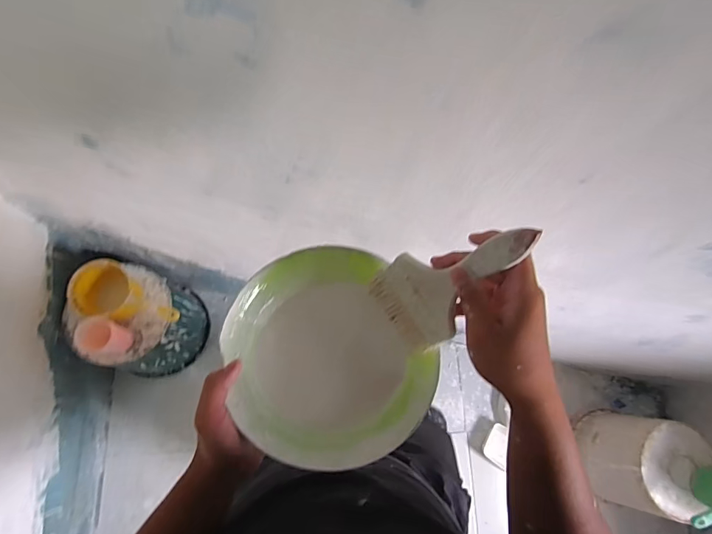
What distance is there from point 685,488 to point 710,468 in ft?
0.37

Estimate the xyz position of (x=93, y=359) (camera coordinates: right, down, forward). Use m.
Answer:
(-0.695, 0.246, 1.155)

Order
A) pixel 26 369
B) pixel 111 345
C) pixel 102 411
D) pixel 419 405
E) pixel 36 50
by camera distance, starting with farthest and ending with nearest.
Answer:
pixel 102 411
pixel 111 345
pixel 26 369
pixel 36 50
pixel 419 405

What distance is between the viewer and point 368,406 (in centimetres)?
44.0

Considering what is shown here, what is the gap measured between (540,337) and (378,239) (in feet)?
1.45

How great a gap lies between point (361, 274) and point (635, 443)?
4.206 feet

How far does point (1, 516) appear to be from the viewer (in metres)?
0.99

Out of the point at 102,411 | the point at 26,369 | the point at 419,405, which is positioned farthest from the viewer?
the point at 102,411

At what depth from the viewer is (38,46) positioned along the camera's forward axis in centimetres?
54.5

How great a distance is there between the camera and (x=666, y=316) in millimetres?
909

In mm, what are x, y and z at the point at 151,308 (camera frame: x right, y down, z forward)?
(-506, 104, 1076)

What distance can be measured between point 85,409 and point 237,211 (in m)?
1.00

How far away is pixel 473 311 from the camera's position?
0.35 metres

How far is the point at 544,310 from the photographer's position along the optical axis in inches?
14.17

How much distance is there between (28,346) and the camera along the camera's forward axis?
1022 millimetres

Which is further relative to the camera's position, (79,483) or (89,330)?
(79,483)

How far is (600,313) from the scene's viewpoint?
997mm

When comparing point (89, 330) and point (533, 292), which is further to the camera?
point (89, 330)

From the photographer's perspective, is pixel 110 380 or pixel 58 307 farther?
pixel 110 380

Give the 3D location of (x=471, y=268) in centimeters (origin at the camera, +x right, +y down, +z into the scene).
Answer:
(10.0, 0.1, 36.2)

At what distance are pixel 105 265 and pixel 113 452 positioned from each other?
0.78 metres

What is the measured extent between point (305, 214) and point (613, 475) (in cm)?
134.0

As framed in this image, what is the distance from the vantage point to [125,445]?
4.999 ft
